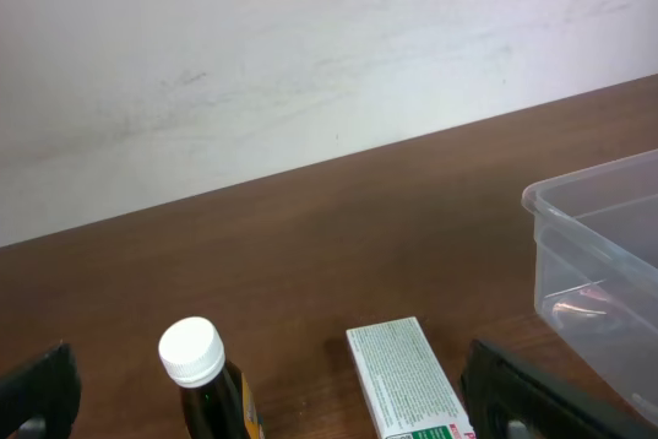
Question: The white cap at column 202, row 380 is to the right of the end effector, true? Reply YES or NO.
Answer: NO

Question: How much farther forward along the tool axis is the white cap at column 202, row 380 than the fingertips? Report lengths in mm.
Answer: 55 millimetres along the approach axis.

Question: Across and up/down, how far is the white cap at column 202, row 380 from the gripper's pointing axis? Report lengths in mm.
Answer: Shift 31 millimetres left and 67 millimetres down.

